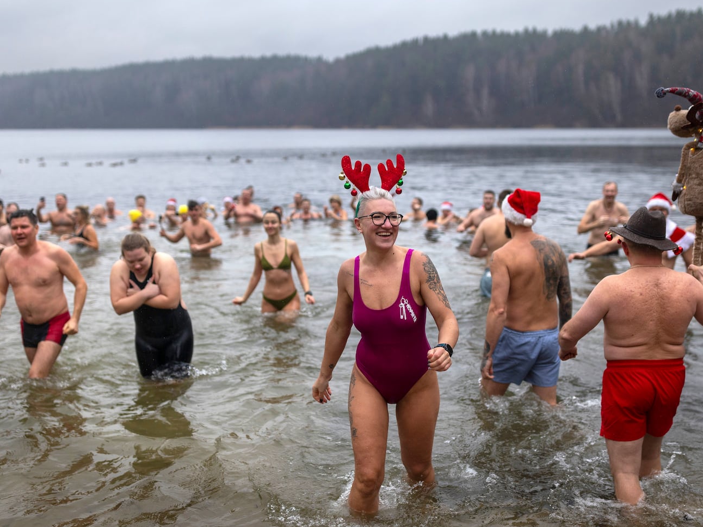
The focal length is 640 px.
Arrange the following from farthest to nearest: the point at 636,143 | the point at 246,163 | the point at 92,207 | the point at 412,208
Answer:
the point at 636,143 → the point at 246,163 → the point at 92,207 → the point at 412,208

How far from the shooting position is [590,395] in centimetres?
637

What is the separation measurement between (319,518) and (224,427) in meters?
1.85

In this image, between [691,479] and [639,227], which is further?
[691,479]

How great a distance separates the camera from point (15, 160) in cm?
6880

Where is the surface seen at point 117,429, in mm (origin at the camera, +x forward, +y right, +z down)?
(5756, -2109, 1502)

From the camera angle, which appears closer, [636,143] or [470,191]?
[470,191]

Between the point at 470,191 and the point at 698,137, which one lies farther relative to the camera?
the point at 470,191

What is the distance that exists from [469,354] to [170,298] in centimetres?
368

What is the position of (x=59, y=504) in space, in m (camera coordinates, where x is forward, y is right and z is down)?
(4.53, -2.08, 1.71)

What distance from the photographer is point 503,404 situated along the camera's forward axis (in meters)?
6.09

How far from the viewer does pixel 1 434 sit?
5.67 m

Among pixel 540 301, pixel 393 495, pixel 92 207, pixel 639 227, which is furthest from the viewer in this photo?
pixel 92 207

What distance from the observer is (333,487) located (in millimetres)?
4787

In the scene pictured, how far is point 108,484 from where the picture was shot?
4.81 meters

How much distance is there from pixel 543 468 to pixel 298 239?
12.7 metres

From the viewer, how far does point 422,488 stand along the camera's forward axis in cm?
440

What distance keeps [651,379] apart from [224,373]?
4831 mm

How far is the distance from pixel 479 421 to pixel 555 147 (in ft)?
244

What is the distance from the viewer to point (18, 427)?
5803 millimetres

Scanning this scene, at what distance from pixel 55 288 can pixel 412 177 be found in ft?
124

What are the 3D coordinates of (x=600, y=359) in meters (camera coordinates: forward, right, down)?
(7.43, 2.89, 1.11)

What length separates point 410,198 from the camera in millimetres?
29939
